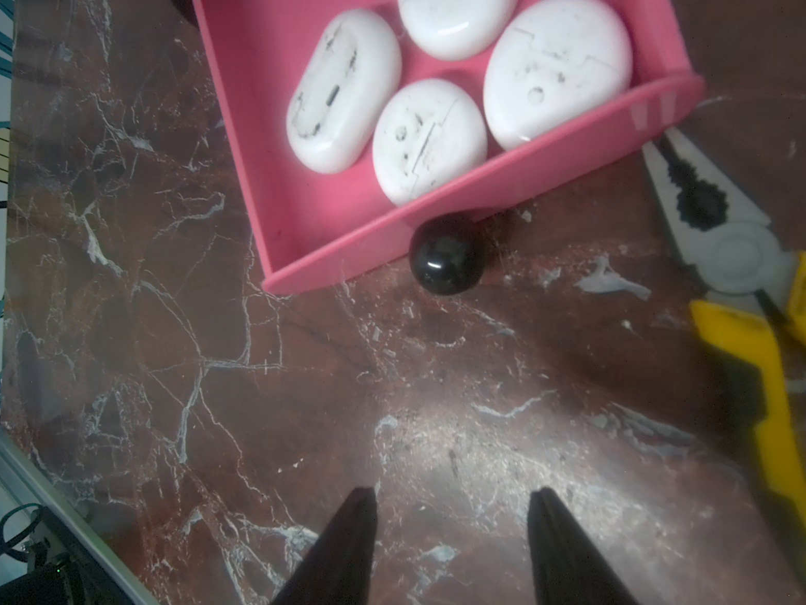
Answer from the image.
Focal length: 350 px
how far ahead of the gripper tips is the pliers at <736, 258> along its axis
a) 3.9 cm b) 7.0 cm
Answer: a)
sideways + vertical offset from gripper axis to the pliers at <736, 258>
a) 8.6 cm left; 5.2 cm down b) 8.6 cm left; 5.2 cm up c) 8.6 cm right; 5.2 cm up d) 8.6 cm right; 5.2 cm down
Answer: c)
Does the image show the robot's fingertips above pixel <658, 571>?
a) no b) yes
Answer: b)
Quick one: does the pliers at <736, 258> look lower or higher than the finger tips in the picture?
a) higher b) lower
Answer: a)
